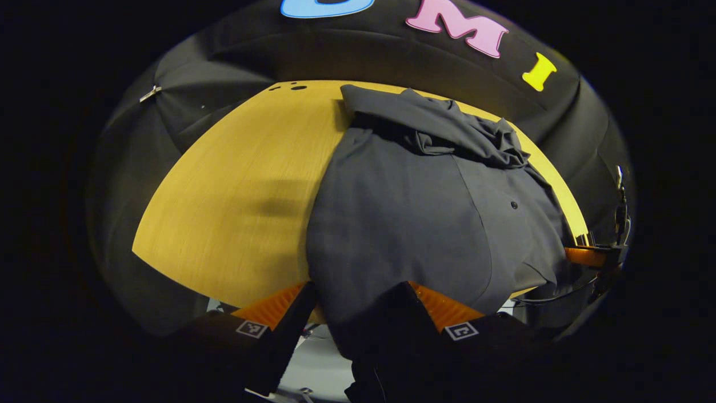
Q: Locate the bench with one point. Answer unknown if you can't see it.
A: [235, 191]
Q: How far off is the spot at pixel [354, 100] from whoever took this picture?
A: 27.5 centimetres.
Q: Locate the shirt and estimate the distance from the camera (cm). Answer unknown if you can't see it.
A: [418, 214], 19.5 centimetres
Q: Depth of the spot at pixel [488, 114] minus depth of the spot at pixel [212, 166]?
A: 32.7 centimetres.
